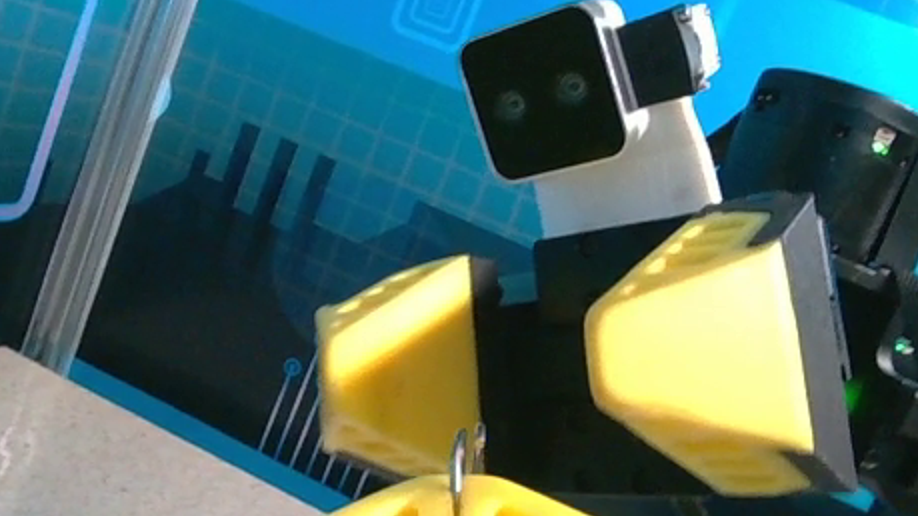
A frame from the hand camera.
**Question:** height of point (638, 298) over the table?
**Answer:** Around 360 mm

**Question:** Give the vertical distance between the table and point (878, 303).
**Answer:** Around 373 mm

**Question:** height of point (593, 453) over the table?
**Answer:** Around 311 mm

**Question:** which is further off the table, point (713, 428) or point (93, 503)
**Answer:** Point (713, 428)

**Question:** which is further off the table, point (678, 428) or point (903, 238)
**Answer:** Point (903, 238)

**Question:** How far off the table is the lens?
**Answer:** Around 374 mm

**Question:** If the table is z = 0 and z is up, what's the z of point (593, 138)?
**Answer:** Around 384 mm

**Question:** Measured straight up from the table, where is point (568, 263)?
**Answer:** Around 352 mm

